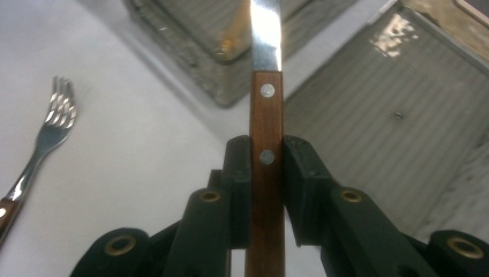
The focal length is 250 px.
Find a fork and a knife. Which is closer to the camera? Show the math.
Fork: at (61, 112), depth: about 22.4 cm
Knife: at (265, 252), depth: about 8.4 cm
Compare the depths: 8.4 < 22.4
Closer: knife
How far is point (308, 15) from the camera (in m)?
0.206
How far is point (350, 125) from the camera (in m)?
0.241
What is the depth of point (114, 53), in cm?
24.6
